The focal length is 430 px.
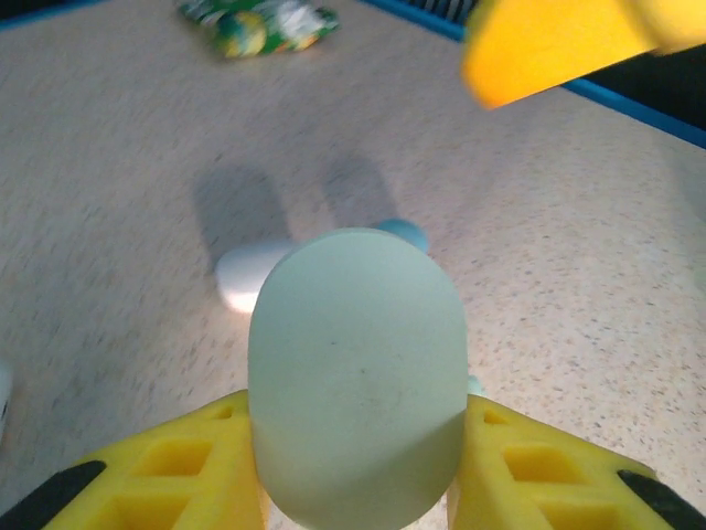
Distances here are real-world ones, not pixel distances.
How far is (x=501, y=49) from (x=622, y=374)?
261 millimetres

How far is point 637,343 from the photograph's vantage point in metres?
0.310

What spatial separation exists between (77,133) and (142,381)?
23.6 cm

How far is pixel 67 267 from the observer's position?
0.273 metres

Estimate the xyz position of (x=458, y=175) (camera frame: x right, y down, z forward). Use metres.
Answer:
(0.098, -0.083, 0.400)

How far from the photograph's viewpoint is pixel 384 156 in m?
0.398

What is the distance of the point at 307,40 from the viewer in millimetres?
491

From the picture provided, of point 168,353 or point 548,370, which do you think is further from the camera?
point 548,370

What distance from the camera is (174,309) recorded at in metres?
0.267

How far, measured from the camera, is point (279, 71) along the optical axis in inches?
18.20

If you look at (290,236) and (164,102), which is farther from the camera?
(164,102)

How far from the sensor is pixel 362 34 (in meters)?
0.550

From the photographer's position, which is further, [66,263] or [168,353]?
[66,263]

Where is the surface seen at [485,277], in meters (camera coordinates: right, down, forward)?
(0.101, 0.010, 0.326)

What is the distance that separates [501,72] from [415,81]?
0.408 meters

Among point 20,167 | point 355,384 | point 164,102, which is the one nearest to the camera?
point 355,384

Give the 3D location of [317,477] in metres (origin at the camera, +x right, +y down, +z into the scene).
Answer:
(-0.006, 0.036, 0.073)

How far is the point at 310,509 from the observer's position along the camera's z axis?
73 millimetres

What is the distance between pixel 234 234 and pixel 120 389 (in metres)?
0.127

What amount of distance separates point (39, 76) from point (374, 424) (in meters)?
0.472

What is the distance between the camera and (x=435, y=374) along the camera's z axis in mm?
75

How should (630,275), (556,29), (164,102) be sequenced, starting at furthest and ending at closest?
(164,102) → (630,275) → (556,29)

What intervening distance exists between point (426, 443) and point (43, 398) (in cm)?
23.3
